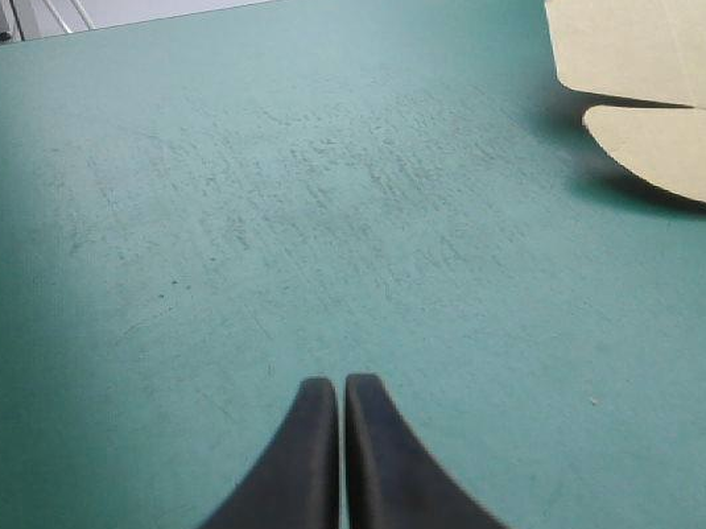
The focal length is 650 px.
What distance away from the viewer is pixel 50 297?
39.3 centimetres

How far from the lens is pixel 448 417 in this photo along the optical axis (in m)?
0.33

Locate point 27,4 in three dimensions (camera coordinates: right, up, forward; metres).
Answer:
(-0.888, 0.710, 1.758)

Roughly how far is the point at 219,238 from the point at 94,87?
0.26 meters

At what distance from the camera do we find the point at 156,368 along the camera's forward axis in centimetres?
35.3

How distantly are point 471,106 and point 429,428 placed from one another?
342 millimetres

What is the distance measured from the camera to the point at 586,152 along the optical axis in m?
0.53

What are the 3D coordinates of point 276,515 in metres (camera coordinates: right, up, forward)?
(-0.009, -0.028, 0.075)

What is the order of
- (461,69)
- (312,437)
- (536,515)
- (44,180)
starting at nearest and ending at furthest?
(312,437) < (536,515) < (44,180) < (461,69)

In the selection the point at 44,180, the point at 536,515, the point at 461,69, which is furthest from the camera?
the point at 461,69

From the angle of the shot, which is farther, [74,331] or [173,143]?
[173,143]

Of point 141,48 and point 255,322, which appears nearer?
point 255,322

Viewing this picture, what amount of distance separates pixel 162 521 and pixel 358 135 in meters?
0.35

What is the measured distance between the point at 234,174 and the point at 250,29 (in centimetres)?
28.2

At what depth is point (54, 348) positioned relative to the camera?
363 mm

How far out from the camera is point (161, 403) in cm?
33.7

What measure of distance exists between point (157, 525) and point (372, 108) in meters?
0.40

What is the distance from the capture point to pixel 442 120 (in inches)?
22.10

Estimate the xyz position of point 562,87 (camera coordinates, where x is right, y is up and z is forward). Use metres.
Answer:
(0.193, 0.164, 0.609)

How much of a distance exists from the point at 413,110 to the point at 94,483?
40.0 centimetres

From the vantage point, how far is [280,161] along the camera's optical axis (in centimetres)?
51.0

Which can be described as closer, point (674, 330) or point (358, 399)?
point (358, 399)

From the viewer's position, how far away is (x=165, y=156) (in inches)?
20.15
